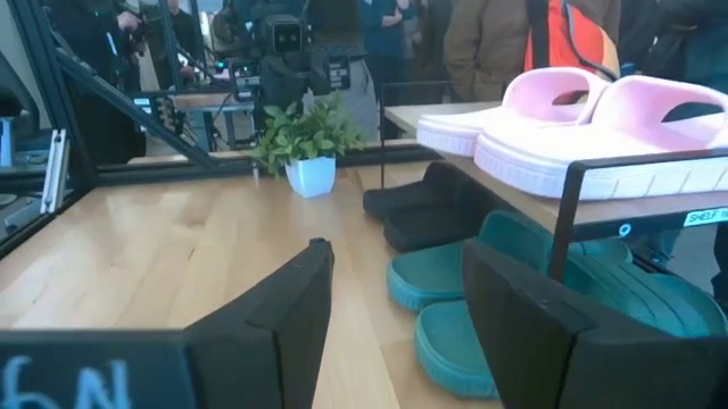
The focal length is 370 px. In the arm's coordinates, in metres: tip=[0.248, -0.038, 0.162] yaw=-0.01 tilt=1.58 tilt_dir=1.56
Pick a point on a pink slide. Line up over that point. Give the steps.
Pink slide: pixel (448, 132)
Where the gripper would land: below the picture
Offset right in the picture ≈ 0.057 m
Offset up in the picture ≈ 0.199 m
Picture right, in the arm's axes = (cos(yaw), sin(yaw)) = (cos(-0.01), sin(-0.01)) = (1.000, -0.010)
Picture up, in the arm's axes = (-sin(yaw), cos(yaw)) = (0.010, 1.000)
Move = offset right * picture right + offset up * picture up = 0.057 * (1.000, -0.010) + 0.199 * (0.010, 1.000) = (0.059, 0.198) m
Target = tip + move = (0.248, -0.038) + (0.059, 0.198) = (0.307, 0.160) m
Length of the move = sqrt(0.059^2 + 0.198^2) = 0.207 m
Lined up to begin with (within 0.02 m)? 0.207 >= 0.02, so no
